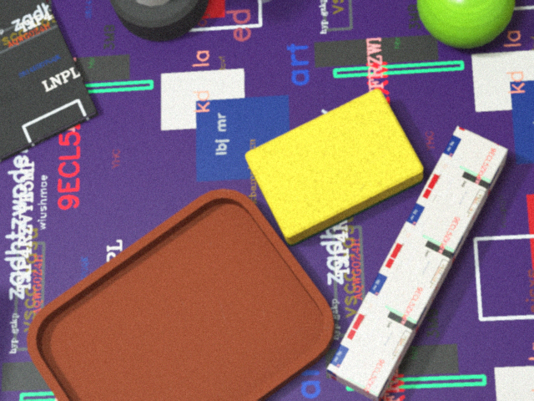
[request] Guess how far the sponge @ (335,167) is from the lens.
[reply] I'd estimate 0.957 m.
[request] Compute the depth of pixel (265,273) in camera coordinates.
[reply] 0.969 m from the camera.
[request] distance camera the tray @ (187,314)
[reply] 0.967 m or so.
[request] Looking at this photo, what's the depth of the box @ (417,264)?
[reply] I'd estimate 0.925 m.
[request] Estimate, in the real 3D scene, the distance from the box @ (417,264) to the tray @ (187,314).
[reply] 0.175 m or so.
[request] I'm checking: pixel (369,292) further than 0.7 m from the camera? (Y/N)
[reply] Y
